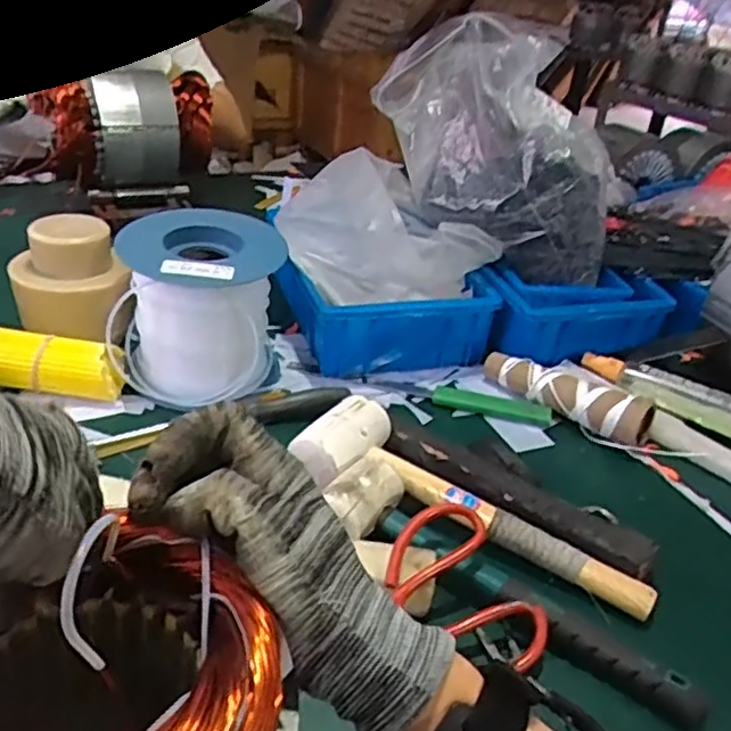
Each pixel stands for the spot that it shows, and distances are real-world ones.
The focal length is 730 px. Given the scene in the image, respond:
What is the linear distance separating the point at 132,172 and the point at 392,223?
0.472m

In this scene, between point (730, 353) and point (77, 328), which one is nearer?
point (77, 328)

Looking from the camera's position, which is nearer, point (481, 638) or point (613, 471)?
point (481, 638)

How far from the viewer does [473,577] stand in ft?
1.675

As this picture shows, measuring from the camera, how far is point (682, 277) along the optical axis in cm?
88.1

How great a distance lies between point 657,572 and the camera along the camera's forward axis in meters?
0.553

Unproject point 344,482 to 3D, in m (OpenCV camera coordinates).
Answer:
(-0.016, 0.088, 0.550)

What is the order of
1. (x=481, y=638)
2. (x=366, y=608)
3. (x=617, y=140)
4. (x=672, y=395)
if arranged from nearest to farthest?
(x=366, y=608)
(x=481, y=638)
(x=672, y=395)
(x=617, y=140)

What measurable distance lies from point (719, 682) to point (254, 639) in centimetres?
36.8

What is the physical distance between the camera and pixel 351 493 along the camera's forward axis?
538 mm

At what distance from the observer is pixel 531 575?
52.9 cm

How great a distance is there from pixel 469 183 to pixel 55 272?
1.408ft

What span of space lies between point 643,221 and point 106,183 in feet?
2.329

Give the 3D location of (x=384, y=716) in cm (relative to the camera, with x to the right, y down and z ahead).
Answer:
(0.7, 13.4, 27.7)

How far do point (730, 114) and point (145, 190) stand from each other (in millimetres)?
1550

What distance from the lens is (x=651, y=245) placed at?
2.939 feet

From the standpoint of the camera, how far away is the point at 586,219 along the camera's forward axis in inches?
30.49

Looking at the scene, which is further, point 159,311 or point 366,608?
point 159,311

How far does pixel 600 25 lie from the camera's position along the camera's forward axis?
2.505m

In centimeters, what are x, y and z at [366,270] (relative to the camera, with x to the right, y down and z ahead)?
(0.1, -9.8, 74.7)

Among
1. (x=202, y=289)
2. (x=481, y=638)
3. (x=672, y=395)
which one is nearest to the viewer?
(x=481, y=638)

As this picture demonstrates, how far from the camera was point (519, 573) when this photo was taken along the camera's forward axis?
0.526 m

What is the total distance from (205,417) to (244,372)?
37.8 cm
